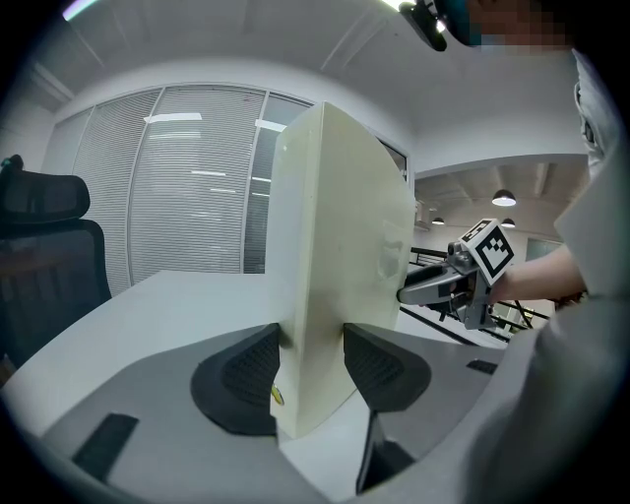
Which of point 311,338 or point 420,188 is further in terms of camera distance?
point 420,188

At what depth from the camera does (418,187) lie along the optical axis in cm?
244.6

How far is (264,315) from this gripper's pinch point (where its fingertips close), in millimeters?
359

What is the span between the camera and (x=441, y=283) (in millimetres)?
174

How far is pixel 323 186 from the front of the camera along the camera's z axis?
7.8cm

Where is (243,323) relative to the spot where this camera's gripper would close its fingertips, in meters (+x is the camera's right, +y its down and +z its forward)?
(-0.193, 0.135, 0.239)

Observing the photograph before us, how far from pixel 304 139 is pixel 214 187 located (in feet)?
4.325

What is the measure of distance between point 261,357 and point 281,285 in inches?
1.80

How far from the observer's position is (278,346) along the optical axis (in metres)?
0.093

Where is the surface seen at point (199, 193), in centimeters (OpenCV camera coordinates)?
(-92.4, -47.8, 97.9)

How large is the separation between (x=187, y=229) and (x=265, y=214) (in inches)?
26.18

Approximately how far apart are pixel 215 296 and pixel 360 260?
549mm

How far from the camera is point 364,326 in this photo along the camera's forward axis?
0.282 feet

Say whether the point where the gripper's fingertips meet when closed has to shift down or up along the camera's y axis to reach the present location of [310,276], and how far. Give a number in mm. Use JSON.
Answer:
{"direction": "up", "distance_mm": 40}

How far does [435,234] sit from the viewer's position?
2.784m

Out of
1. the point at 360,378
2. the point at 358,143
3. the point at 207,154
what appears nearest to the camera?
the point at 360,378

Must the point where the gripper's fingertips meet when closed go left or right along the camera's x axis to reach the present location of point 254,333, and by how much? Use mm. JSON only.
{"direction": "left", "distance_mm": 42}

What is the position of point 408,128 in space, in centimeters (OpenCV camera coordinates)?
(151.4, -199.5, 172.4)

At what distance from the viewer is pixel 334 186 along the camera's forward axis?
8.3 cm

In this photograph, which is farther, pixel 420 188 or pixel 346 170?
pixel 420 188

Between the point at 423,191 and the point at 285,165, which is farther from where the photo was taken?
the point at 423,191

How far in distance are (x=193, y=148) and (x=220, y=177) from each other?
394mm

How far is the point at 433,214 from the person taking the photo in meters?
2.798

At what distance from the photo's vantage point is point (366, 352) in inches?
2.70

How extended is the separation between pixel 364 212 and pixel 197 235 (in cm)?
134.5

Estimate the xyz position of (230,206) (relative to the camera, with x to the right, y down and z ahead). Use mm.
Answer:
(-676, -378, 1091)

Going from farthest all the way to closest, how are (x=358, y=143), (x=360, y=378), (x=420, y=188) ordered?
(x=420, y=188)
(x=358, y=143)
(x=360, y=378)
